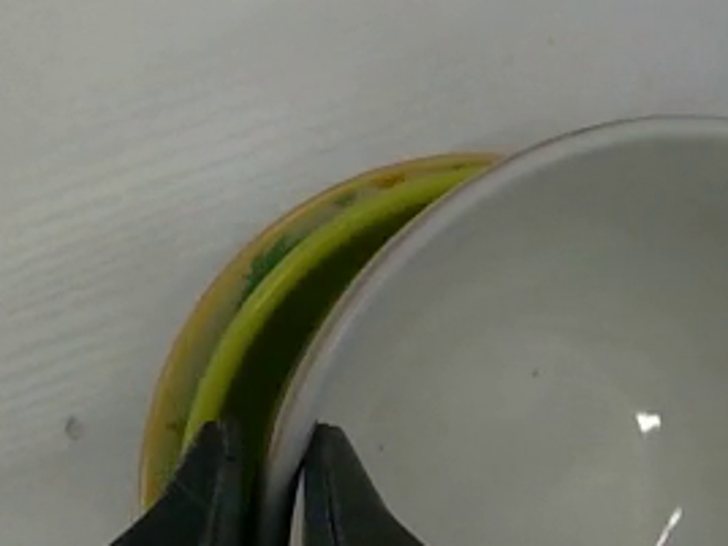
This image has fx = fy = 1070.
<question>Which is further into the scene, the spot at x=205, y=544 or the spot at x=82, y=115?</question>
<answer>the spot at x=82, y=115</answer>
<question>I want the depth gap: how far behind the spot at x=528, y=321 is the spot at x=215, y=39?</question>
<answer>~6.7 cm</answer>
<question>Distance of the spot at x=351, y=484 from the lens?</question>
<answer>~11.7 cm</answer>
